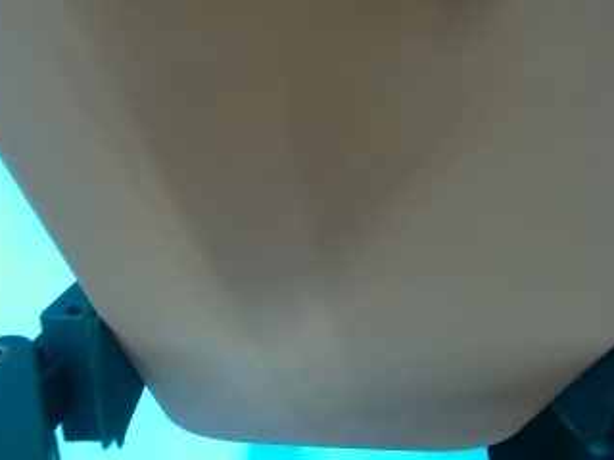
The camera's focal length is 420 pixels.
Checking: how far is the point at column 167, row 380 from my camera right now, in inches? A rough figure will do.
3 inches
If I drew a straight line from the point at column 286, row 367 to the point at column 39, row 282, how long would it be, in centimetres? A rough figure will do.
17 centimetres
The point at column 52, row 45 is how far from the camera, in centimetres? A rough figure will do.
4 centimetres
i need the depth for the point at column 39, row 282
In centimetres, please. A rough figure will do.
19 centimetres
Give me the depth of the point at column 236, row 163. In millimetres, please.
47 millimetres
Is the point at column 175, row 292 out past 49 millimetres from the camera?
yes
